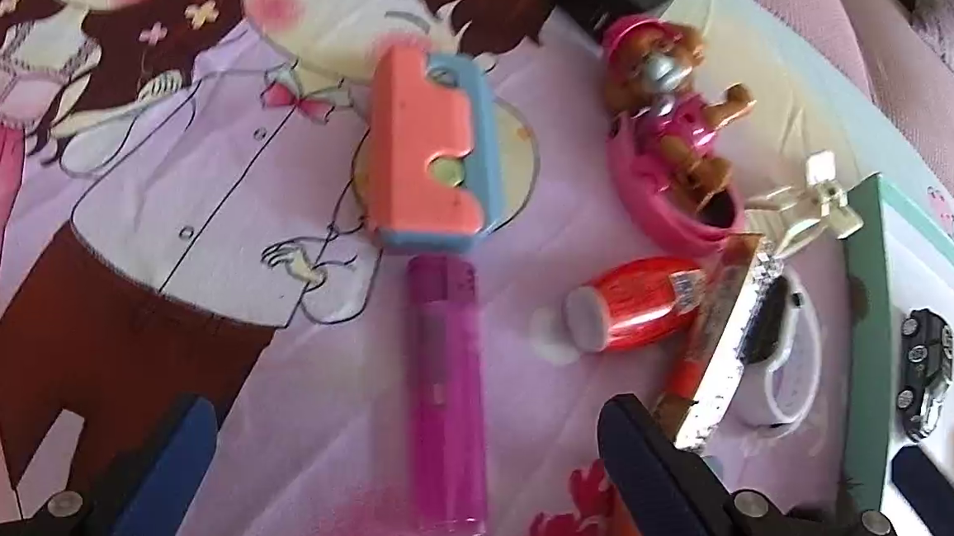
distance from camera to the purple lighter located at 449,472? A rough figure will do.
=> 13 centimeters
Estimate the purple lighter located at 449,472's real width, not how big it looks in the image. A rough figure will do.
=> 2 centimeters
